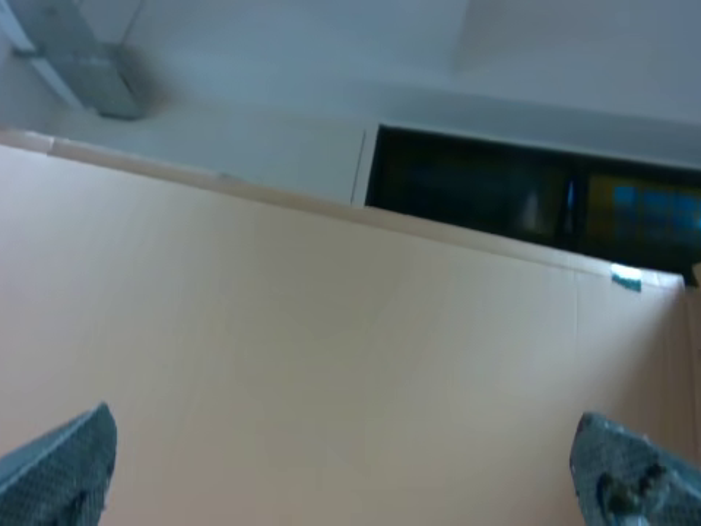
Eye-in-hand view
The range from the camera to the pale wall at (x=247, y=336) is 579 millimeters.
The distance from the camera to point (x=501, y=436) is 577 millimeters.
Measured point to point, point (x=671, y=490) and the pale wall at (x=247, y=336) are 542 millimeters apart.
